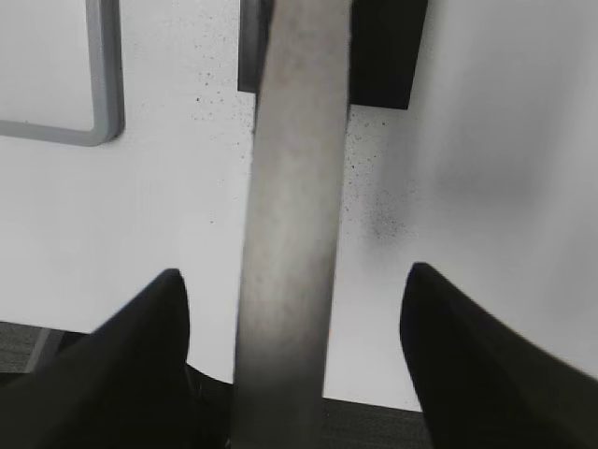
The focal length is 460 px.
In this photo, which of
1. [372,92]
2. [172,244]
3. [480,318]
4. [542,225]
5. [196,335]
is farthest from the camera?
[196,335]

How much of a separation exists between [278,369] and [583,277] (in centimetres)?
21.5

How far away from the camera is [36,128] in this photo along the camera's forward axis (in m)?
0.225

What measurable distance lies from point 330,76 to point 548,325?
0.238 meters

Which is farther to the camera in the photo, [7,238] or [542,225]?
[7,238]

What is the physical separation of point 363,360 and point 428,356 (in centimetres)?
17.8

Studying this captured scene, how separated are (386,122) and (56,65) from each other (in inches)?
6.06

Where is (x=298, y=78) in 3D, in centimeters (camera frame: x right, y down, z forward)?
(0.0, -2.1, 7.4)

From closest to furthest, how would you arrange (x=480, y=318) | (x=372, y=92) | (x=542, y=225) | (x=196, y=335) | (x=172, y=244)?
(x=480, y=318) < (x=372, y=92) < (x=542, y=225) < (x=172, y=244) < (x=196, y=335)

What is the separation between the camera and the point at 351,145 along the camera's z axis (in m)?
0.221

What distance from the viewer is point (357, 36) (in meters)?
0.196

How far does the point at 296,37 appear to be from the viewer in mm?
73

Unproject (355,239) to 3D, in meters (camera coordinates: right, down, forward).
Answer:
(0.029, 0.017, 0.242)

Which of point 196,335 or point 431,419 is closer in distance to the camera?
point 431,419

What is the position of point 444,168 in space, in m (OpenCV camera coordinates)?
(0.069, -0.018, 0.221)

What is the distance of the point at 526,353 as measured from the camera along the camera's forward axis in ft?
0.267

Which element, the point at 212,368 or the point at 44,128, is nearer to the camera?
the point at 44,128

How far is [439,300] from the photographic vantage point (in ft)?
0.339

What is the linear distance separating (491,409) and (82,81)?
0.211m

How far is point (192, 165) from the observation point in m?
0.233

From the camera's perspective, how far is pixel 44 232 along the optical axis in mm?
258

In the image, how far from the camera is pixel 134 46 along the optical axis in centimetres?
21.0

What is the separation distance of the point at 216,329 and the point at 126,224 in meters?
0.082
